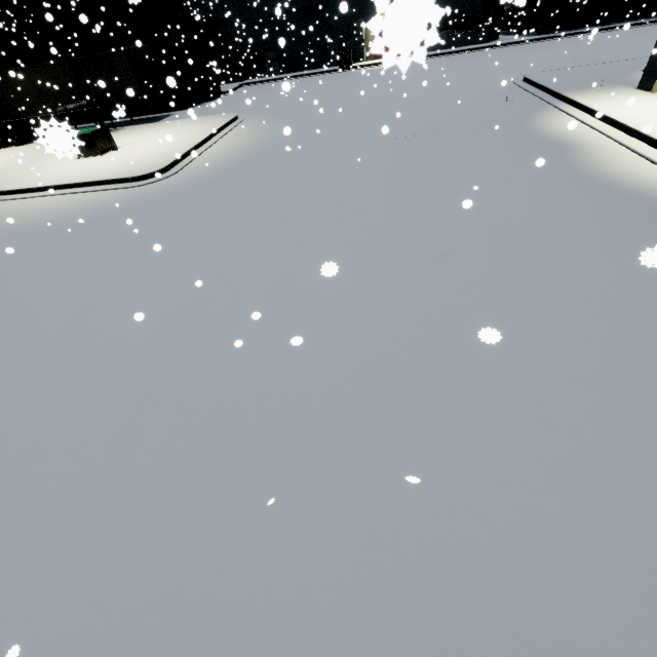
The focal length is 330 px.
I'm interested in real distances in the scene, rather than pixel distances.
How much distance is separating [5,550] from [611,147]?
573 inches

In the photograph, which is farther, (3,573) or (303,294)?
(303,294)

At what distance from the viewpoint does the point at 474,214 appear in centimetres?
736

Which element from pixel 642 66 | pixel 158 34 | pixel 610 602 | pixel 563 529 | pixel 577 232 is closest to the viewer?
pixel 610 602

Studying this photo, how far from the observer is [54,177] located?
14.0 meters

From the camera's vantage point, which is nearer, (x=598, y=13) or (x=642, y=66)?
(x=642, y=66)

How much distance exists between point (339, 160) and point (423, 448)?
34.7 feet

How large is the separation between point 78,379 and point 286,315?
3.40 metres

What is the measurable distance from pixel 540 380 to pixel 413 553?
2.56 m

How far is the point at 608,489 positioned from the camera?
3.10 m

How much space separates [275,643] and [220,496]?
1.37 m

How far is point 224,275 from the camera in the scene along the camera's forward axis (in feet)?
22.5

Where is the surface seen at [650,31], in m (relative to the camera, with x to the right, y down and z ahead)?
(22.96, -21.20, 23.44)

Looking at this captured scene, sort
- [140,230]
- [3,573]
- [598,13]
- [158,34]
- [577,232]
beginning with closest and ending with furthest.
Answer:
[3,573], [577,232], [140,230], [158,34], [598,13]

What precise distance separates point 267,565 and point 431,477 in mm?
1786

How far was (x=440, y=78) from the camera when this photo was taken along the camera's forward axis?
20.7 metres

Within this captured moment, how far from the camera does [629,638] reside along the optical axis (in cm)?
240

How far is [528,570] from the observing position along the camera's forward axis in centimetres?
276

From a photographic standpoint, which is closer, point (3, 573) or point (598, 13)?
point (3, 573)

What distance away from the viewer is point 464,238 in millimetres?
6664

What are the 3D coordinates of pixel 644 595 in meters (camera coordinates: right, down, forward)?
(2.45, 2.07, 2.55)

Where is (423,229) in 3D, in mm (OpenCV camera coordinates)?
(2070, -2159, 7160)

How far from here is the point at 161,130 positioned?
61.2ft
